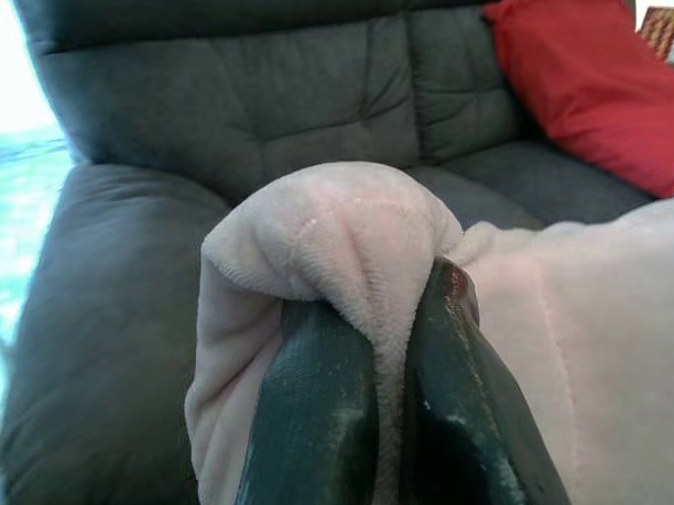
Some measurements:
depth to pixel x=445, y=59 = 0.945 meters
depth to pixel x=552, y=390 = 0.095 meters
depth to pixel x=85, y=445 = 0.324 meters
